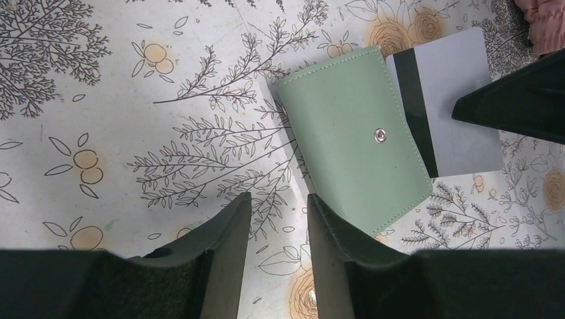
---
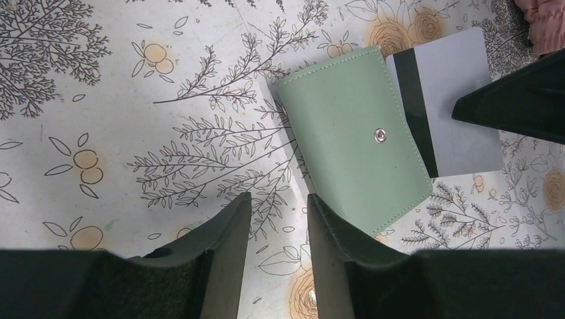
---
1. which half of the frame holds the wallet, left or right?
Right.
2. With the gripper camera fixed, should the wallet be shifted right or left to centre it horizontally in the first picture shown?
Left.
